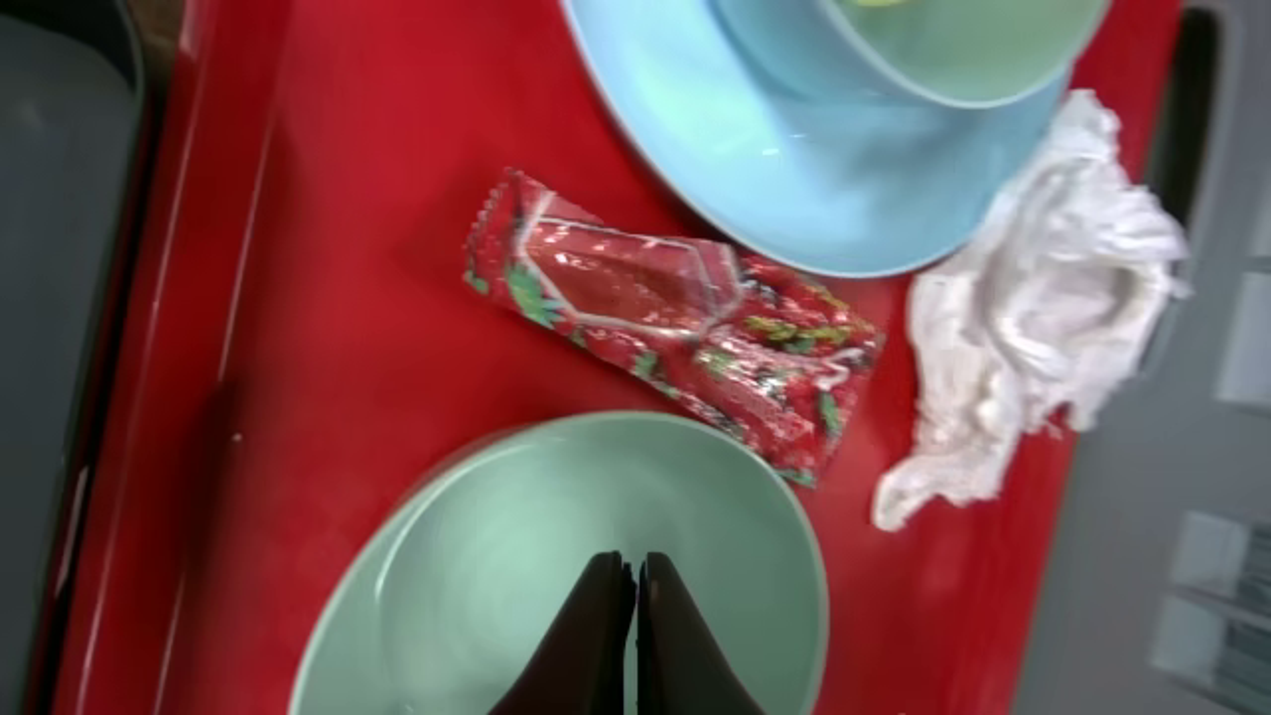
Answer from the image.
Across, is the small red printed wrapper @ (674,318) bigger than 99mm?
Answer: no
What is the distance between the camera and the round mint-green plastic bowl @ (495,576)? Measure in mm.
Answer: I'd estimate 160mm.
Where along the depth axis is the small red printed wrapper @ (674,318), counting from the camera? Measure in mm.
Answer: About 176mm.
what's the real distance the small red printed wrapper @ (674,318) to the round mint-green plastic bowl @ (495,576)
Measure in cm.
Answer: They're about 8.1cm apart.
